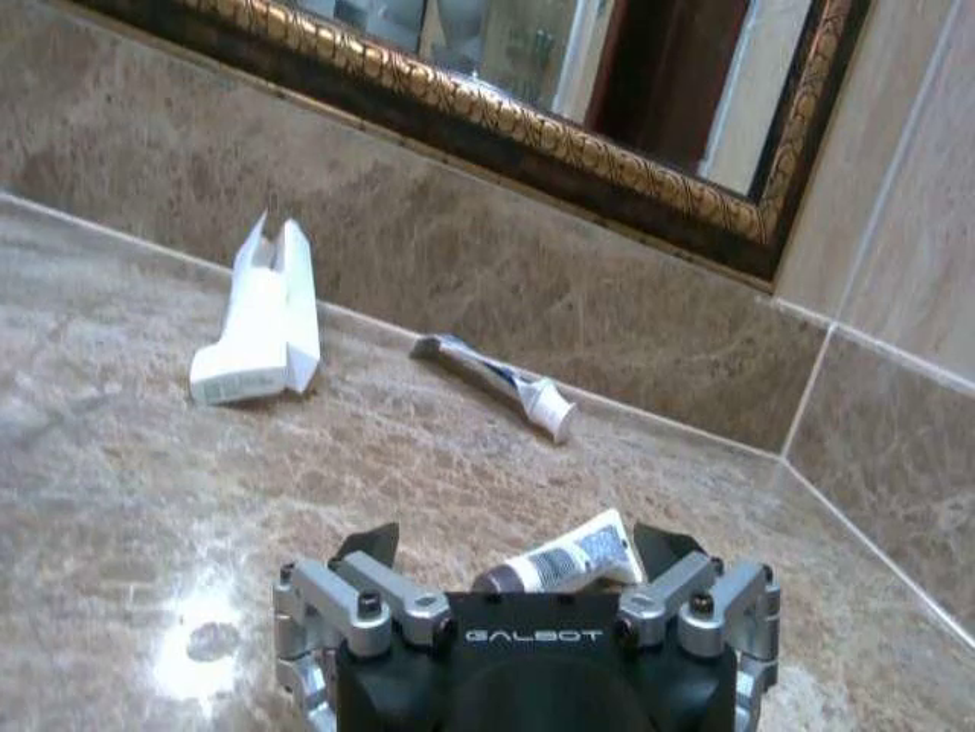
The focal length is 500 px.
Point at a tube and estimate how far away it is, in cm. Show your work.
Pixel: (537, 397)
Opposite edges: (427, 335), (570, 421)
Apparent span = √((570 − 427)² + (421 − 335)²) = 167 px
Physical span ≈ 13.7 cm
Distance from the camera = focal length × physical span ÷ apparent span = 500 × 13.7 ÷ 167 = 41.0 cm
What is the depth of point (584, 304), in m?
0.487
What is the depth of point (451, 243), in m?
0.463
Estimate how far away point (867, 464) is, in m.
0.449
